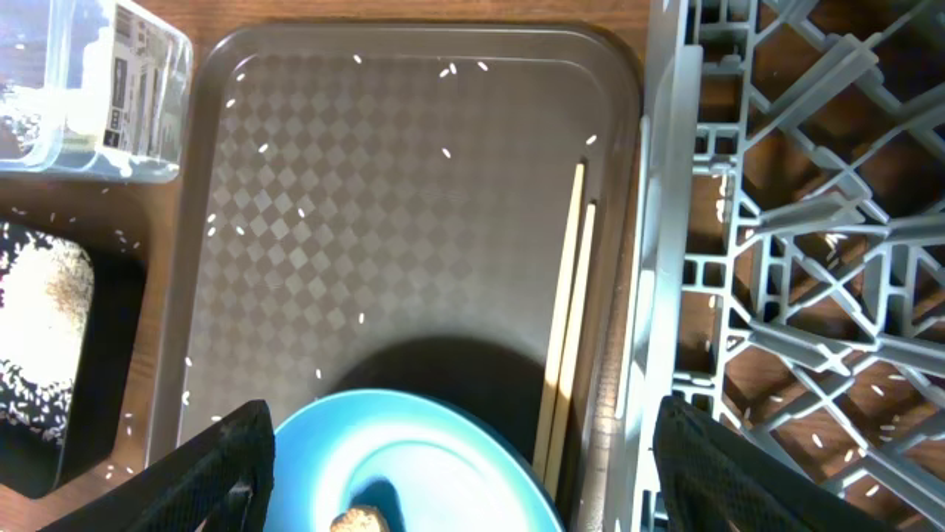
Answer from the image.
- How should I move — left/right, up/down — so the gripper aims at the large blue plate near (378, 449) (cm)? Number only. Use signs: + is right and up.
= -5.6, -15.7
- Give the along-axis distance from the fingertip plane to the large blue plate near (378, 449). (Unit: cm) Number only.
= 15.0
